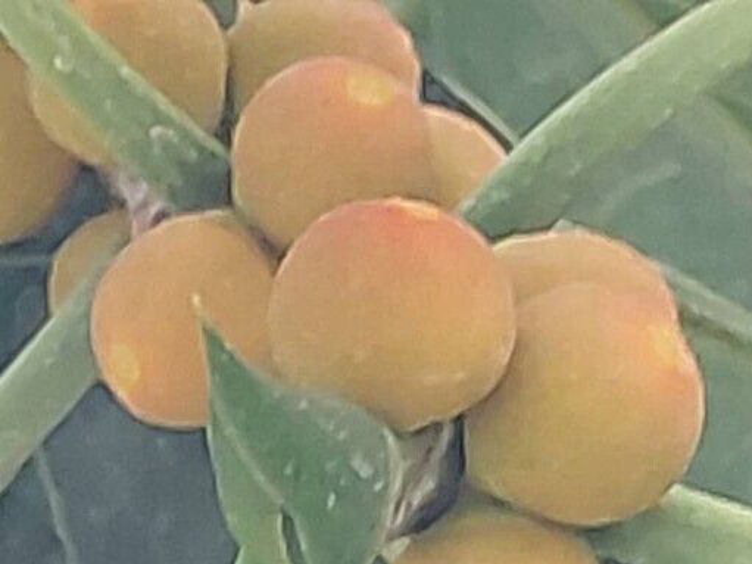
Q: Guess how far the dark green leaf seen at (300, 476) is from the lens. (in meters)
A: 0.146 m
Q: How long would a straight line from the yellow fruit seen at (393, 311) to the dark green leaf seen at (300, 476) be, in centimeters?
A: 0.8 cm
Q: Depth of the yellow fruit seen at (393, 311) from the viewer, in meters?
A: 0.148 m
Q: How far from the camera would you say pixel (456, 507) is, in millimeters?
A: 156 mm
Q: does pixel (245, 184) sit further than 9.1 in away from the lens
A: no
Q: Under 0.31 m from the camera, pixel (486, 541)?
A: yes
